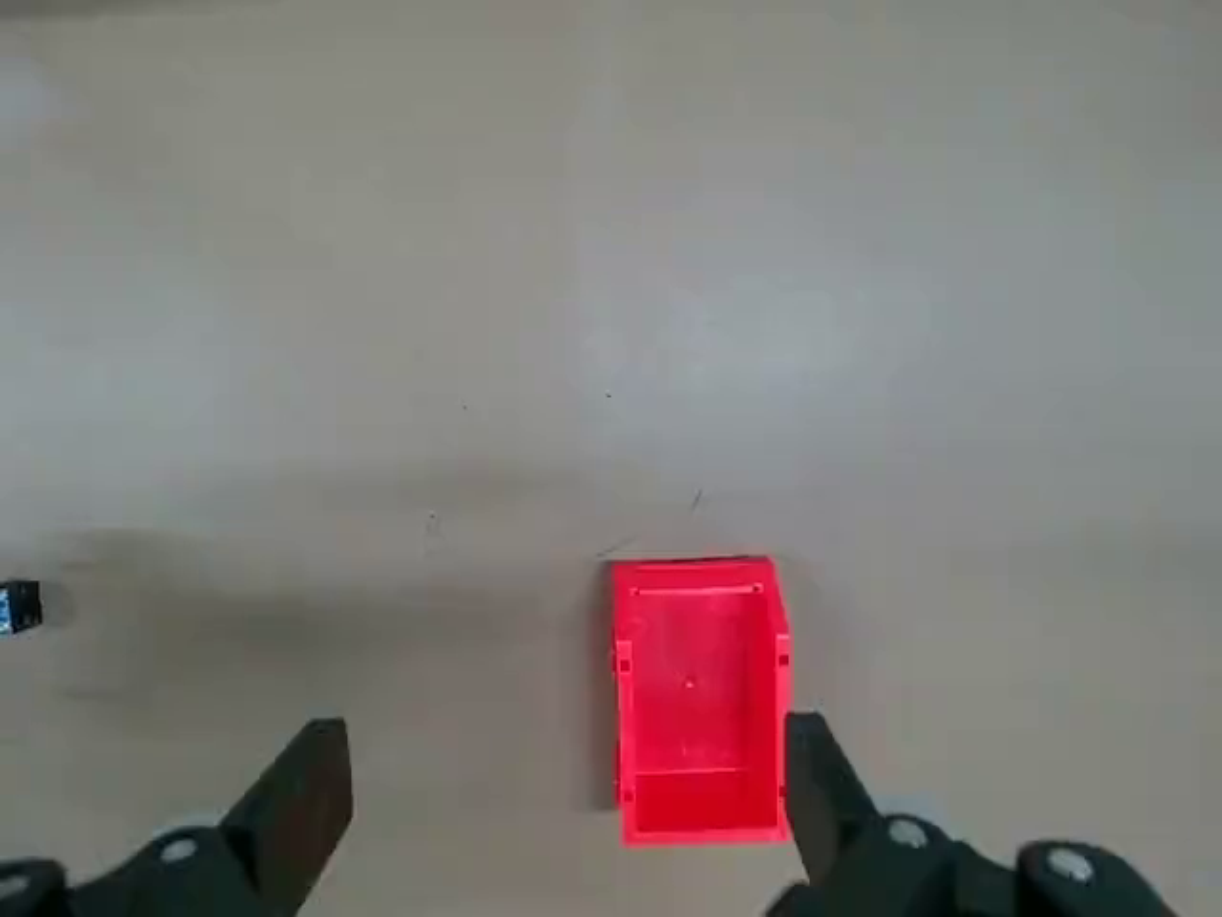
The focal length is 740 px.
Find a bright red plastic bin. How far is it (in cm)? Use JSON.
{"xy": [701, 629], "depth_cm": 53.6}
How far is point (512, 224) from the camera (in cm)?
52.3
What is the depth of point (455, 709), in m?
0.549
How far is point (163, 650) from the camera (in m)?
0.544
